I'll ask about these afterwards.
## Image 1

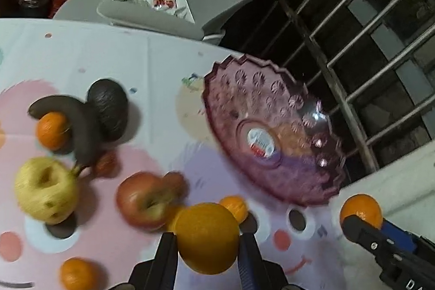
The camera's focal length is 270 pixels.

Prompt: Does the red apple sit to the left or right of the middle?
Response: left

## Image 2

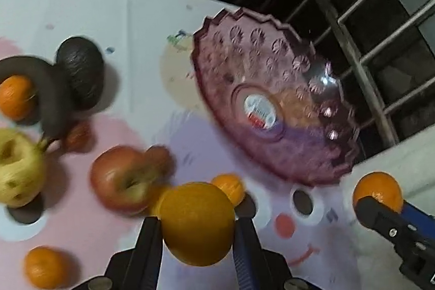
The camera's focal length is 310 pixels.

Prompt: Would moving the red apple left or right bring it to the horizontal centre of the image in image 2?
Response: right

